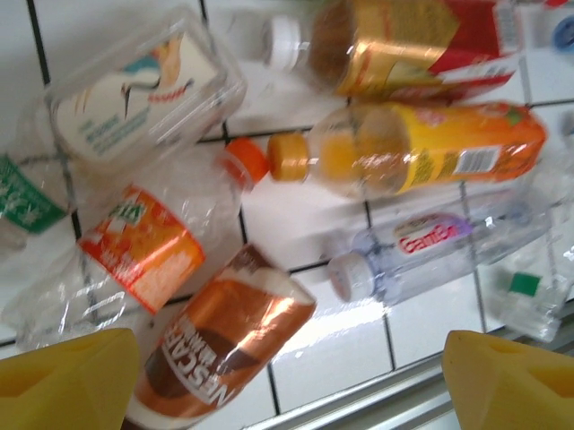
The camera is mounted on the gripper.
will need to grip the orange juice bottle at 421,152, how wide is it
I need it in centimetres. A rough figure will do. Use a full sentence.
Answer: The width of the orange juice bottle at 421,152 is 5cm.
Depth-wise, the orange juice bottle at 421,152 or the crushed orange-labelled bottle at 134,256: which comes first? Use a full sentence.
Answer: Of the orange juice bottle at 421,152 and the crushed orange-labelled bottle at 134,256, the one in front from the camera's view is the crushed orange-labelled bottle.
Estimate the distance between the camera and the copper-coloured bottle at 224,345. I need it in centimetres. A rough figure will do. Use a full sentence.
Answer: The estimated depth of the copper-coloured bottle at 224,345 from the camera is 18cm.
